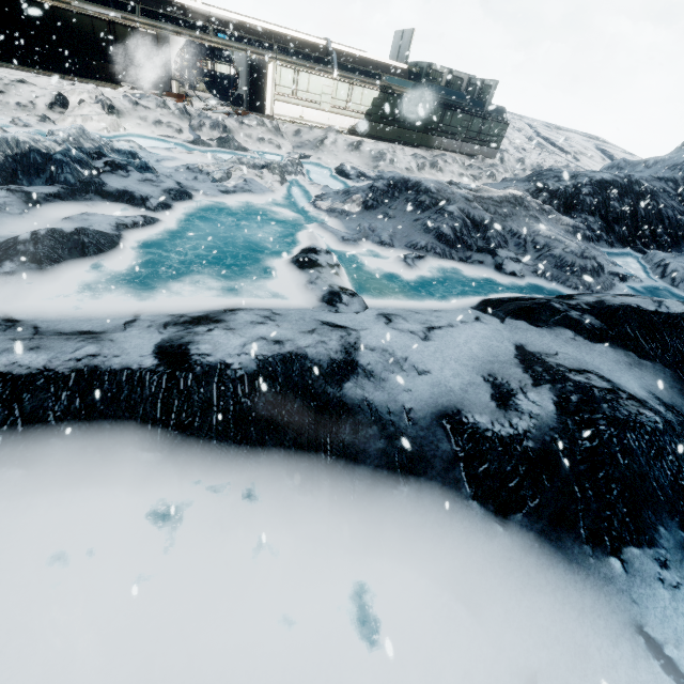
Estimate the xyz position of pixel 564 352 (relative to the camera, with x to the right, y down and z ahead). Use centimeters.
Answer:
(397, 18, 609)

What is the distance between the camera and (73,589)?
2812 mm

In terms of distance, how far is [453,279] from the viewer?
378 inches

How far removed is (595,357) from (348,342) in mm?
4544

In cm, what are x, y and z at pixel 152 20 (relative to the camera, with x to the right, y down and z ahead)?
(-1006, -1704, 1814)

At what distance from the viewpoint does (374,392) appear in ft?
15.2

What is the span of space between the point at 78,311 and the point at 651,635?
310 inches

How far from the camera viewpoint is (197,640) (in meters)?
2.72

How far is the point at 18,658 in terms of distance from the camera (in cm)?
246

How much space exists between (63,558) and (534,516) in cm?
463

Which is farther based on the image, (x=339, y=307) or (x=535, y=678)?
(x=339, y=307)

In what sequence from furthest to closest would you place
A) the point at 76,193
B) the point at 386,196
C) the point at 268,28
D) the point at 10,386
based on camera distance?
the point at 268,28
the point at 386,196
the point at 76,193
the point at 10,386

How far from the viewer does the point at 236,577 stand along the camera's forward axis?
121 inches

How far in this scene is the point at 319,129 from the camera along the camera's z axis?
69.4 feet

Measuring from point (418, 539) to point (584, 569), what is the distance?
1.71 m

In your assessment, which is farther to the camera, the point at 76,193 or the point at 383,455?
the point at 76,193

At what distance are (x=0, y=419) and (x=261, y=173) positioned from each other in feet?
38.7

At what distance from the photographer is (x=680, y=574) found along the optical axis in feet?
11.7

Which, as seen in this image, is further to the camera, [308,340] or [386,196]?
[386,196]

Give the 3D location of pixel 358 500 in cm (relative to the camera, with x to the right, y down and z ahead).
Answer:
(18, 173, 372)

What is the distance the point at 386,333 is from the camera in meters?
5.80

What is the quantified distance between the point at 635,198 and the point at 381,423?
22617 mm

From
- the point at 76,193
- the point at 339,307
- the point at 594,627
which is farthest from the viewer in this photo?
the point at 76,193
